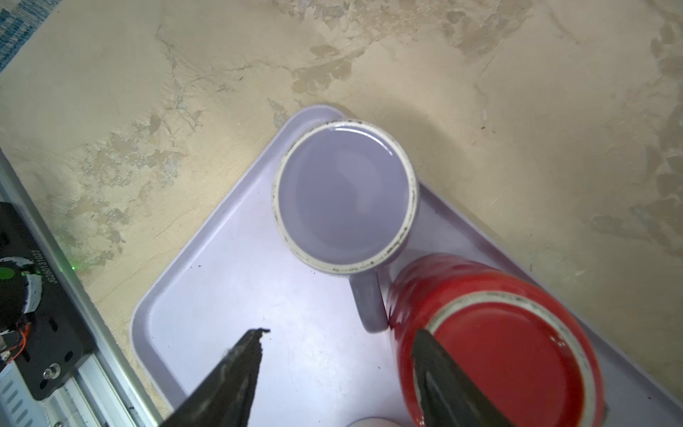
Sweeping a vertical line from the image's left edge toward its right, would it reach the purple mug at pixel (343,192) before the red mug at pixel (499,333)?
Yes.
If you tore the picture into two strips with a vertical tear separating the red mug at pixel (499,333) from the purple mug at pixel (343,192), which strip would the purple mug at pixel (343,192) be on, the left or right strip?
Left.
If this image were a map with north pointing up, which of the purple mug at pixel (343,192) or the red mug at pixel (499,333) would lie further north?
The purple mug.
